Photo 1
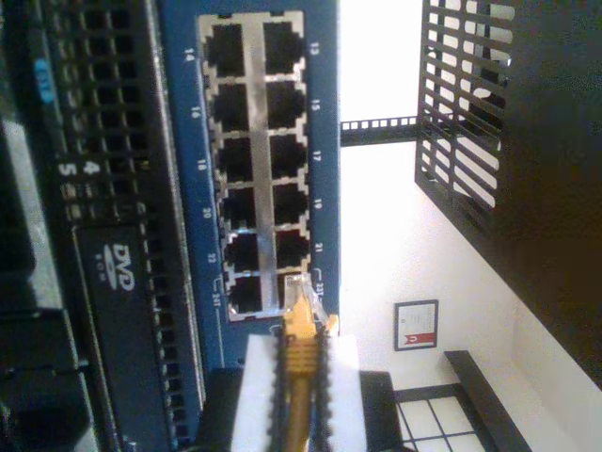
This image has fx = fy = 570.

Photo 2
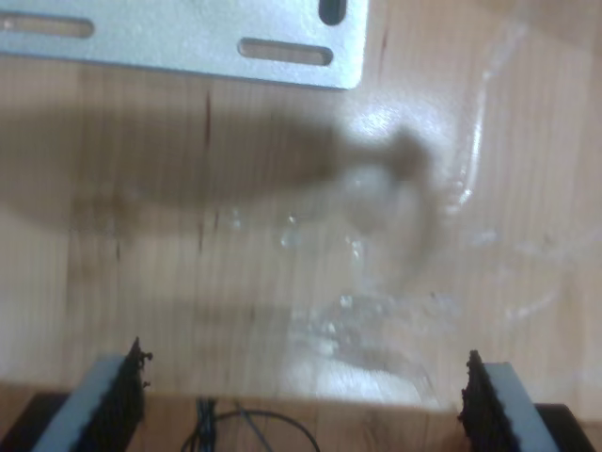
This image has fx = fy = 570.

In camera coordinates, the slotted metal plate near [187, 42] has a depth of 19 cm.
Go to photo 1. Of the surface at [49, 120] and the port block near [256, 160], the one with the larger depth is the port block near [256, 160].
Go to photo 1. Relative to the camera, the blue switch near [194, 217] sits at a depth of 16 cm.
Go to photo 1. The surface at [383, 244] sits 314 cm from the camera.
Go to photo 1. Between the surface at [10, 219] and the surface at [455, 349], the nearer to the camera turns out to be the surface at [10, 219].
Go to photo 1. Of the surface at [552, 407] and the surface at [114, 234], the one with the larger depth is the surface at [552, 407].
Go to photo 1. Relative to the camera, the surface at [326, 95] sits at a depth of 15 cm.
